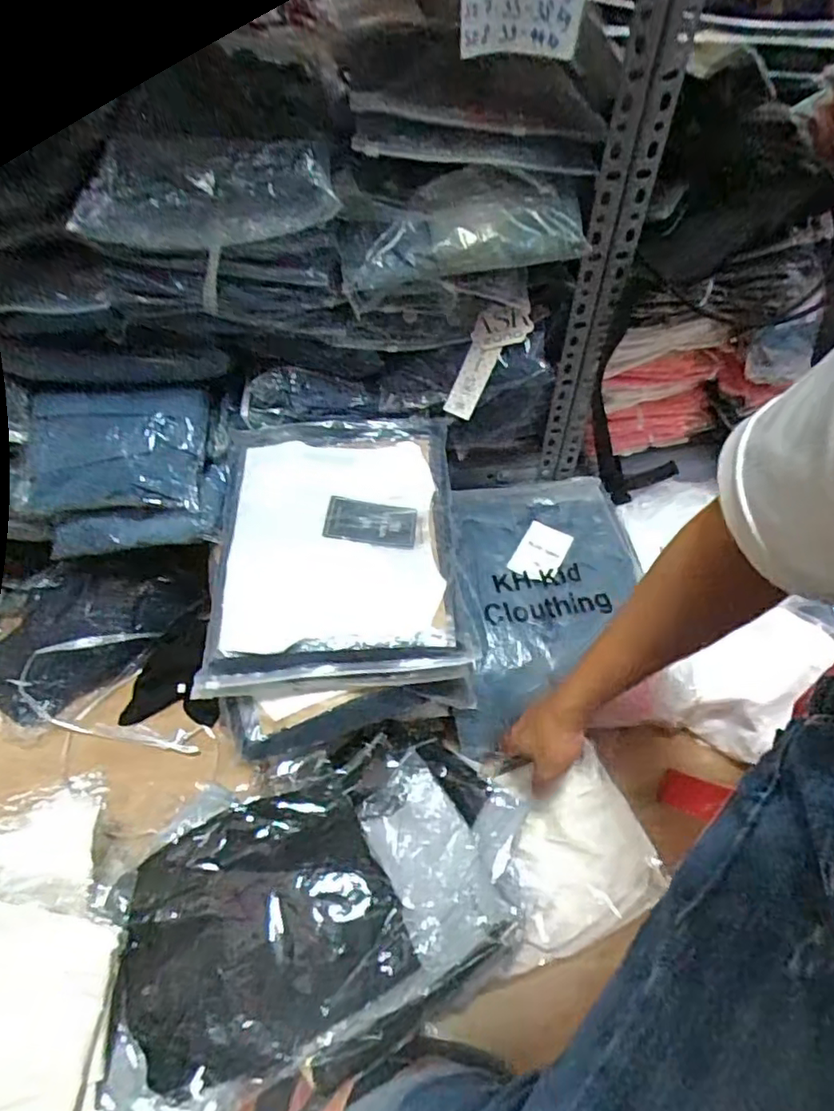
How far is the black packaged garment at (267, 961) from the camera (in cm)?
55.5
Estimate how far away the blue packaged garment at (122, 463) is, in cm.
71.4
